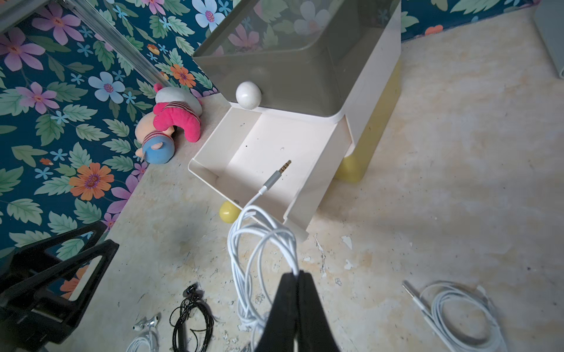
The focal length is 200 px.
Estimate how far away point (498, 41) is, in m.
0.328
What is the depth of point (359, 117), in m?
0.243
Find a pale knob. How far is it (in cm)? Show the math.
Position in the image: (247, 93)
Opposite edges: (235, 95), (261, 95)
Size in pixels = 261 − 235 = 26 px
Real size ≈ 2.8 cm
Distance = focal length × real size ÷ size in pixels = 200 × 2.8 ÷ 26 = 21.5 cm
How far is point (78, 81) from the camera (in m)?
0.557
